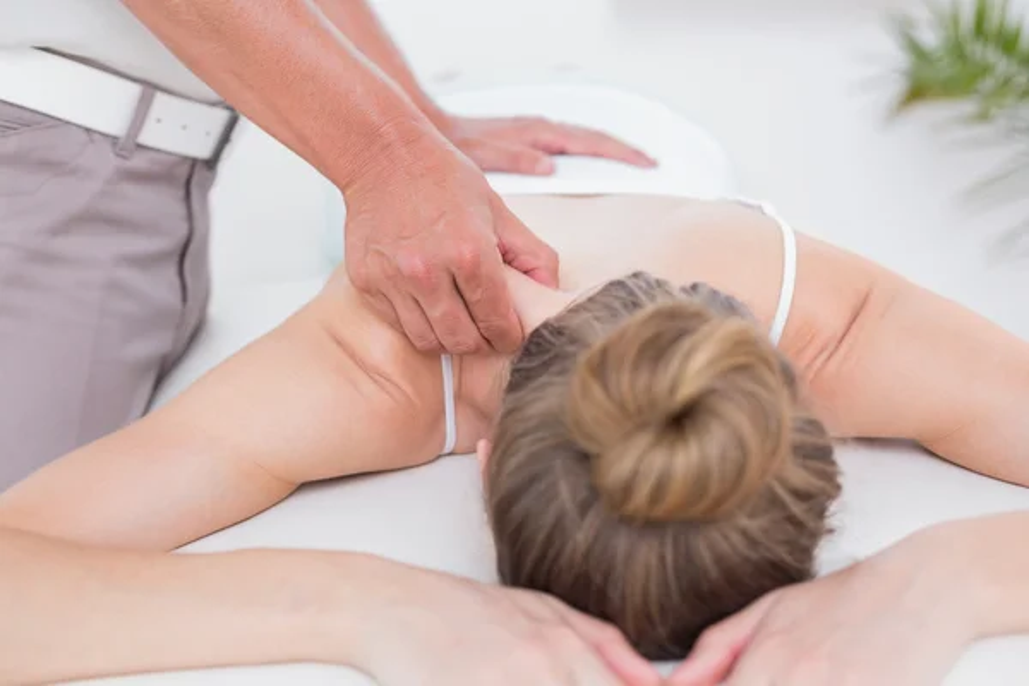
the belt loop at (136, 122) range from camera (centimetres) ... 110
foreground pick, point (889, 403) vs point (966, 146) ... point (889, 403)
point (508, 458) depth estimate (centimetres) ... 82
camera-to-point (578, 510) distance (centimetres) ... 79
